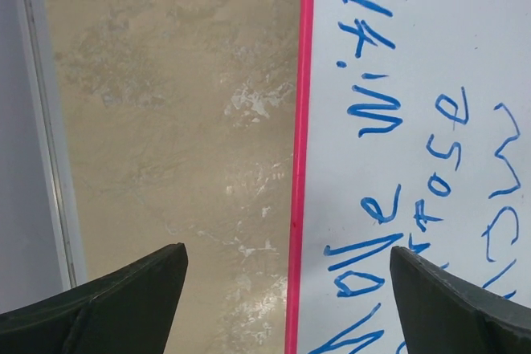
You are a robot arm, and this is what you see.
forward distance from fingertips along the gripper's pointing direction to the board at pixel x=430, y=75: 5.4 inches
the board at pixel x=430, y=75 left or right of hand: right
